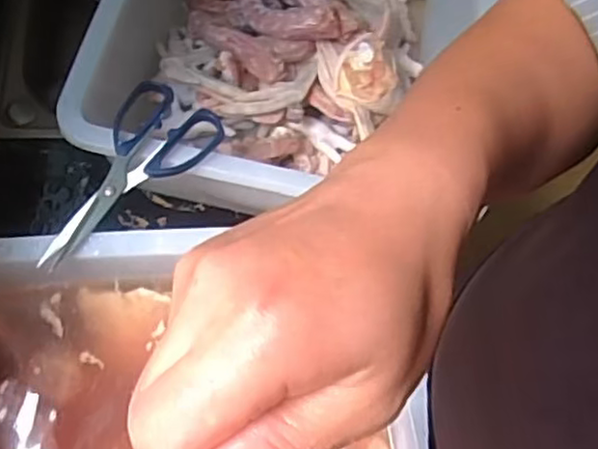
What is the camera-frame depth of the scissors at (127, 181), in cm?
56.4
